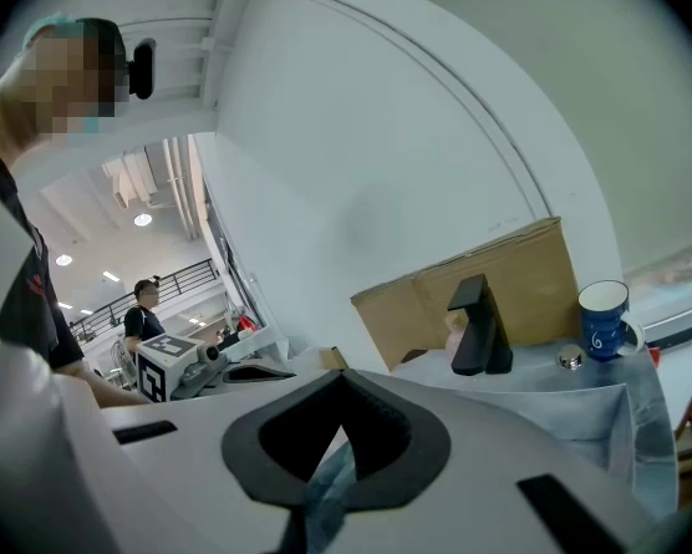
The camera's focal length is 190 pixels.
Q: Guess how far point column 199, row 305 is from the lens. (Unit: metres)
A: Around 5.732 metres
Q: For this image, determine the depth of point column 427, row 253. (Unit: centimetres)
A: Around 42.2 centimetres
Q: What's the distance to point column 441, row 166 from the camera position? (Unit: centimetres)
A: Around 32.6 centimetres
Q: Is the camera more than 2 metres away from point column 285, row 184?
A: No
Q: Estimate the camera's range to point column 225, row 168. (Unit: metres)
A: Around 1.329 metres
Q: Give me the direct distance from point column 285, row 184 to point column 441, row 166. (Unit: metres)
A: Around 0.652 metres
